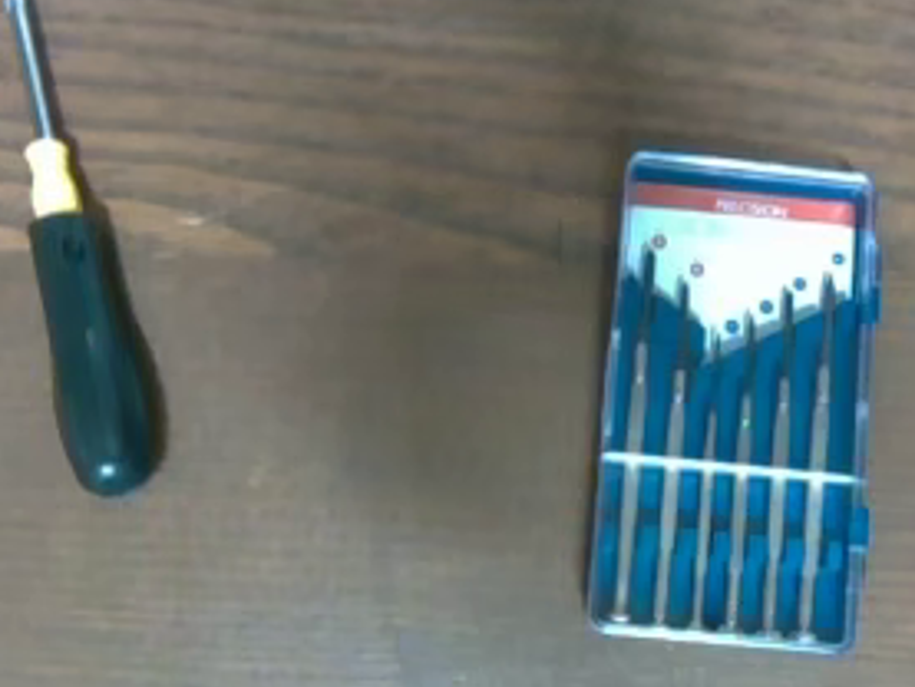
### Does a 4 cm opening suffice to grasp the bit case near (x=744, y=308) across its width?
No.

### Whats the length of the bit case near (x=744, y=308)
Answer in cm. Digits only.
13.6

